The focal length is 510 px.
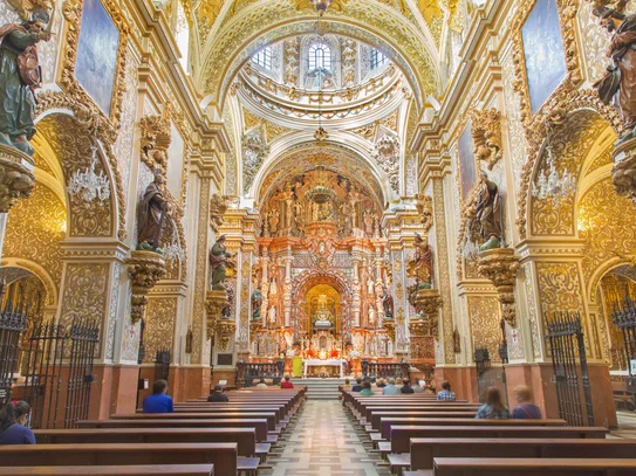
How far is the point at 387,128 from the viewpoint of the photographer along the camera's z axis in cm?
2373

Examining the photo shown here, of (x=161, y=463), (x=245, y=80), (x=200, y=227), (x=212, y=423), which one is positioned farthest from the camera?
(x=245, y=80)

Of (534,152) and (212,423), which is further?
(534,152)

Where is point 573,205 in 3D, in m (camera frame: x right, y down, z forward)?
(4.05, -0.52, 7.99)

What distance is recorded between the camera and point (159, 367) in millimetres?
11093

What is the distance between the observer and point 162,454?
3.66 meters

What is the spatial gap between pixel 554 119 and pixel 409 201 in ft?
50.5

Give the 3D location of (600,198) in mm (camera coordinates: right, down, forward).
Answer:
(5689, -804, 10144)

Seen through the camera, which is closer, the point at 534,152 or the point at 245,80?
the point at 534,152

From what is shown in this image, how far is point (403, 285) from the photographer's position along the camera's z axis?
21.3m

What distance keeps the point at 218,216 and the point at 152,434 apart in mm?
9804

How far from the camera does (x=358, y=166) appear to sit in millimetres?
25904

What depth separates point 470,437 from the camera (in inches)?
178

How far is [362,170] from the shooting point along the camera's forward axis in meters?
26.1

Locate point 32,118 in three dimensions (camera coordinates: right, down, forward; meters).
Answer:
(-2.85, -1.19, 5.12)

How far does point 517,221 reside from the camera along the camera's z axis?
26.9ft

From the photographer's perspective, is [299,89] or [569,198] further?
[299,89]

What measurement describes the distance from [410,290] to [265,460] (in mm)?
11156

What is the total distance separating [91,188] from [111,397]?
3247mm

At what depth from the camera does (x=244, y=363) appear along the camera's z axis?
840 inches

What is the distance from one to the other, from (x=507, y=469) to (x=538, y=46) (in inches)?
266

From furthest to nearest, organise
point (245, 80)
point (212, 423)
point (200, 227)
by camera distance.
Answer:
point (245, 80) > point (200, 227) > point (212, 423)

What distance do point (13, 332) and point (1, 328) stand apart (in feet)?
1.98
